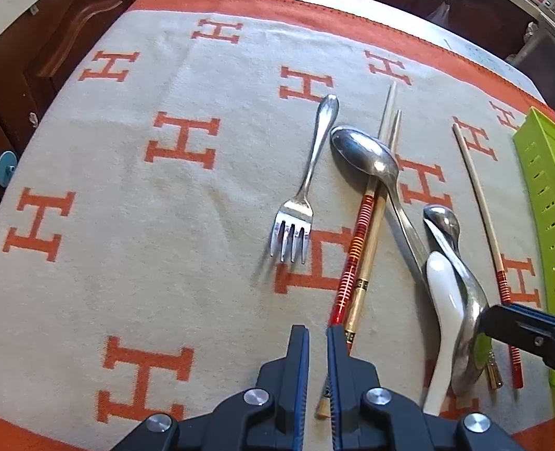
Euclidean distance the large steel spoon at column 474, row 307 to the spot at column 238, row 252 (meters) = 0.138
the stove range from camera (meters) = can't see any stove
white chopstick (x, y) = column 482, row 210
farther of the white ceramic spoon and the spot at column 302, row 338 = white ceramic spoon
the spot at column 264, row 195 depth value (meters) = 0.192
the spot at column 83, row 44 depth from viewpoint (meters) = 0.327
fork visible = yep
